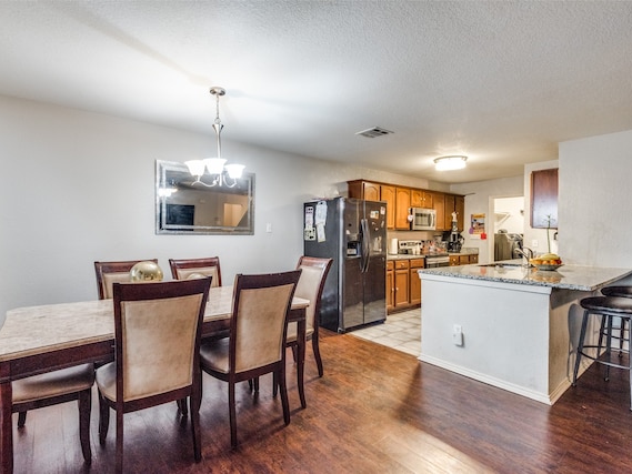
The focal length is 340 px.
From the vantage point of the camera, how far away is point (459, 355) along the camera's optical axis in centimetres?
311

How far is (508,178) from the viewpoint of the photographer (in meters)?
6.42

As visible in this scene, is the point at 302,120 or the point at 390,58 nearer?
the point at 390,58

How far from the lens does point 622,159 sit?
3.75 metres

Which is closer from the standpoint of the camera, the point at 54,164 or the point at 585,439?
the point at 585,439

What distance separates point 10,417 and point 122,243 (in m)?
2.05

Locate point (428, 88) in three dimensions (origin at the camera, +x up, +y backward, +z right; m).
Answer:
(1.11, -2.61, 0.83)

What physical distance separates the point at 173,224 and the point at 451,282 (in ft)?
9.19

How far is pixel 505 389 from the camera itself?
276cm

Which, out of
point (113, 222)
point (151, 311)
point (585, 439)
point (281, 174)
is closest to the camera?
point (151, 311)

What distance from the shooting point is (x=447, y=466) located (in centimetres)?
183

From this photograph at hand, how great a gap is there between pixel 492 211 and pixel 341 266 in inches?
156

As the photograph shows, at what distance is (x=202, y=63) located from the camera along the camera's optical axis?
2.21m

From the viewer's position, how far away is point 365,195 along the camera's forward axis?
527cm

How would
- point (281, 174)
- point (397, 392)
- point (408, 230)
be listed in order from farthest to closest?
point (408, 230) > point (281, 174) > point (397, 392)

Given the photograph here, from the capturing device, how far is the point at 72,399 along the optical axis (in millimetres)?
1725

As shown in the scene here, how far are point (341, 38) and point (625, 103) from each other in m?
2.61

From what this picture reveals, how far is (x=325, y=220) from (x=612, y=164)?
10.3ft

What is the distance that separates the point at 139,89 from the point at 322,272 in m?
2.05

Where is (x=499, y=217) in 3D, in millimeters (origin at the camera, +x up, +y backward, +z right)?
(474, -8327, 4306)

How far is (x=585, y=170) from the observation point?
3970 mm

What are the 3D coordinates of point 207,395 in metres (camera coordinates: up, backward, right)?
(-1.21, -2.59, -0.83)

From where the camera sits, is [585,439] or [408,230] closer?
[585,439]
